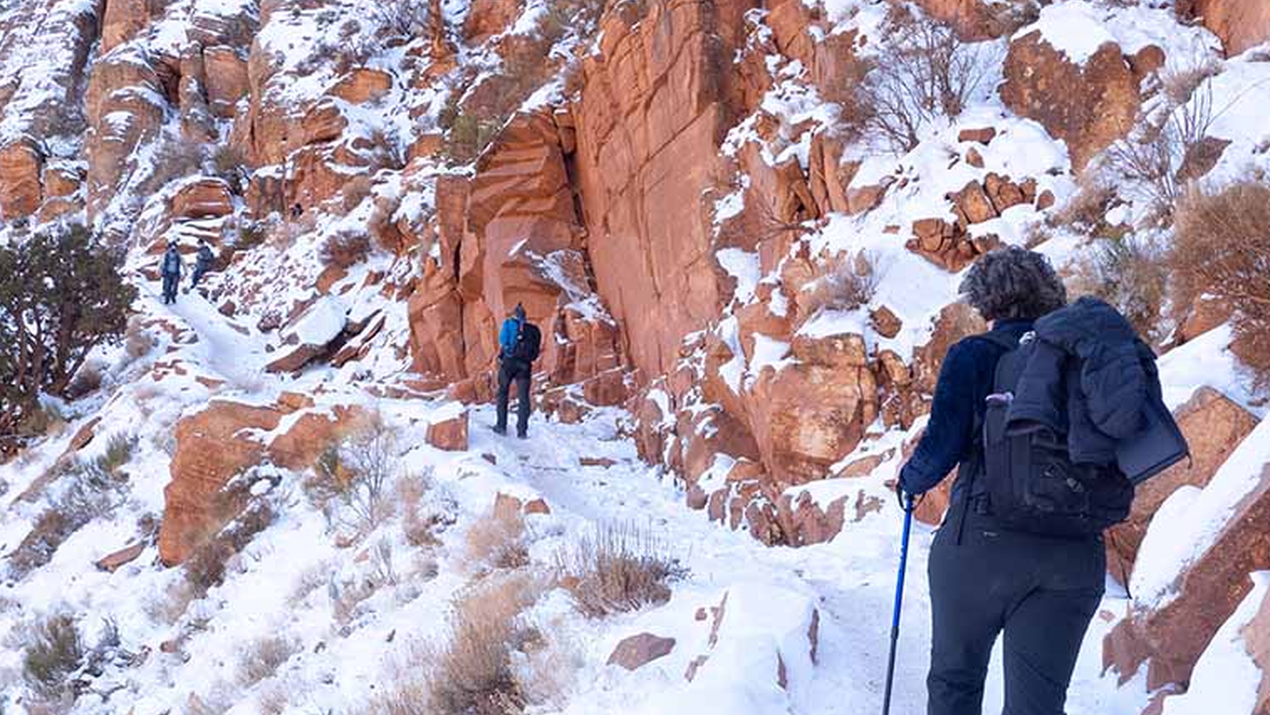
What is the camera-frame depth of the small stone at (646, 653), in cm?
571.1
